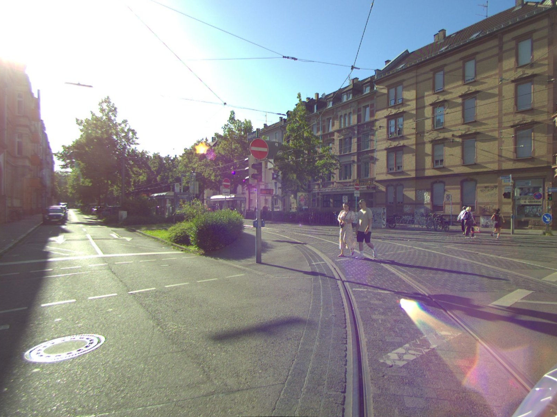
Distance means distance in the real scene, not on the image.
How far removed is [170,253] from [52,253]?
3718mm

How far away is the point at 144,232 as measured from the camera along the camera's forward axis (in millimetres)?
20069

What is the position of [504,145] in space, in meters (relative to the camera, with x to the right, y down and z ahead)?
(19.43, -5.19, 29.65)

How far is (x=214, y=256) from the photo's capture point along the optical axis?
9.83m

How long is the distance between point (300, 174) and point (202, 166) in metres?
14.1

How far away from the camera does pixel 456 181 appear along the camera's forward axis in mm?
33421

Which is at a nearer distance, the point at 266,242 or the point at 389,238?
the point at 266,242

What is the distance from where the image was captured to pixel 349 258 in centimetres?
944

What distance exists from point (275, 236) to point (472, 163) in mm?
24629

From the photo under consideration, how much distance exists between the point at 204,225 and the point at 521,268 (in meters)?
9.63

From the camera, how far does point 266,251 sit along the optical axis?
10.9 metres

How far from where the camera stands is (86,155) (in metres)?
45.9

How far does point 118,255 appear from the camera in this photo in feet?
33.4

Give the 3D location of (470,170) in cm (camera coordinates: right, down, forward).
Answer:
(1779, -345, 3211)

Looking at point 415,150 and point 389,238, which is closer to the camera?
point 389,238

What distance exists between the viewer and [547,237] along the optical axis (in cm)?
1693

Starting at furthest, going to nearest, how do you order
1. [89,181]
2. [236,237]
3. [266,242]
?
1. [89,181]
2. [236,237]
3. [266,242]

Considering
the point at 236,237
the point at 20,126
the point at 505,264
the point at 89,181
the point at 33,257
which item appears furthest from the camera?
the point at 89,181

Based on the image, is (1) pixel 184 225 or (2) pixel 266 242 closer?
(2) pixel 266 242

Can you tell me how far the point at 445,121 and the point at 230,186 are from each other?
24905 millimetres

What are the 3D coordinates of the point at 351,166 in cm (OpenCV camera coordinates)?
(967, -540, 4604)

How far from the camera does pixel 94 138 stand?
1890 inches

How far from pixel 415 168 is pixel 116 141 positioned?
39.5m
